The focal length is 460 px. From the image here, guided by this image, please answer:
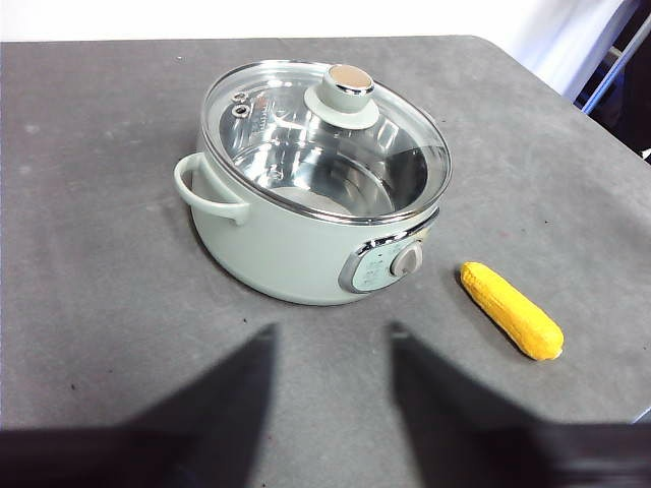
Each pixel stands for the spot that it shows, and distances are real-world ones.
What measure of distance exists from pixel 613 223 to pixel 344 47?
1.831ft

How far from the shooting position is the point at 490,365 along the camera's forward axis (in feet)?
1.557

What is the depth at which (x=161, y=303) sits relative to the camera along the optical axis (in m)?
0.427

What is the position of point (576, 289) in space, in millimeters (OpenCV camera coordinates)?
(306, 56, 583)

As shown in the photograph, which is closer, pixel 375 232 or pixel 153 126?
pixel 375 232

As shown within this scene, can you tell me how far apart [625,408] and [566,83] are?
1286 millimetres

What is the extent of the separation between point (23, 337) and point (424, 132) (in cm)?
41.4

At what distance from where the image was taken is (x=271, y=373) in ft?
0.408

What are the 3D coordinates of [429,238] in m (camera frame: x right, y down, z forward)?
(0.122, -0.008, 0.580)

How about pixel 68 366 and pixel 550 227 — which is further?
pixel 550 227

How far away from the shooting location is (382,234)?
384 millimetres

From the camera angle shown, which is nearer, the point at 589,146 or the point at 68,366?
the point at 68,366

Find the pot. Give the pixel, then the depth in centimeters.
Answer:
(294, 254), 38.8 centimeters

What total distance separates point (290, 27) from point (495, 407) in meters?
0.880

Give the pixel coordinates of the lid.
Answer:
(326,131)

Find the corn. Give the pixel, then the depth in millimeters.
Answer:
[511, 311], 483 millimeters

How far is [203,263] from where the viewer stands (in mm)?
468

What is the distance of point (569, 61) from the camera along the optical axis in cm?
139.1

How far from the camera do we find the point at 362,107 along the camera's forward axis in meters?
0.402

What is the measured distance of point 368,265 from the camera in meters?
0.401
